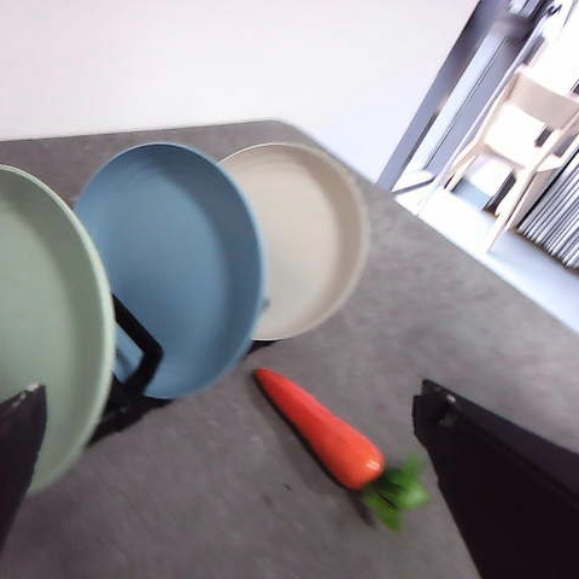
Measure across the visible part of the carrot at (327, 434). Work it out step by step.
True size: about 14.2 cm
Edge pixels: (261, 368), (373, 480)
Size in the image = sqrt((373 - 261)^2 + (480 - 368)^2) = 158 px
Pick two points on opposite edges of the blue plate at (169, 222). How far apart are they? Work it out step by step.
True size: about 19.8 cm
Edge pixels: (138, 147), (225, 369)
Size in the image = sqrt((225 - 138)^2 + (369 - 147)^2) = 238 px
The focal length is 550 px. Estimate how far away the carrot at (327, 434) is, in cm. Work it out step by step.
Distance from the camera = focal length * true size / size in the image = 550 * 14.2 / 158 = 49.4 cm
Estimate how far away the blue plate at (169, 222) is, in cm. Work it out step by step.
Distance from the camera = focal length * true size / size in the image = 550 * 19.8 / 238 = 45.8 cm
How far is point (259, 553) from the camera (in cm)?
40.7
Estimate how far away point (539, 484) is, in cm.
8.9
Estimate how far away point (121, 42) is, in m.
0.726
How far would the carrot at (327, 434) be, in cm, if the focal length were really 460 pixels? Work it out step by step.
Distance from the camera = focal length * true size / size in the image = 460 * 14.2 / 158 = 41.3 cm
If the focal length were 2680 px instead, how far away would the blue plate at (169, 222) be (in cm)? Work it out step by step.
Distance from the camera = focal length * true size / size in the image = 2680 * 19.8 / 238 = 223.0 cm
